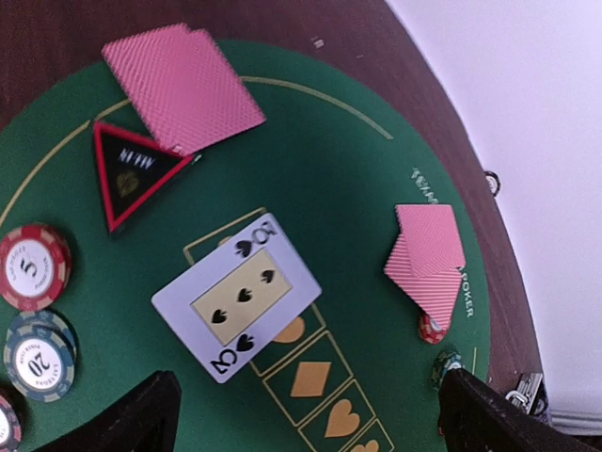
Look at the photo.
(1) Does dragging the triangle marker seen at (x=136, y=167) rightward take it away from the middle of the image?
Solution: No.
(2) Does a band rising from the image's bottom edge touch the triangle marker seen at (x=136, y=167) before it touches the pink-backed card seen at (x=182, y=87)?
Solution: Yes.
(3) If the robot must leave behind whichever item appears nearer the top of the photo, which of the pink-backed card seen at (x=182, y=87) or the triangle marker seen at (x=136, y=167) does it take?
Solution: The triangle marker.
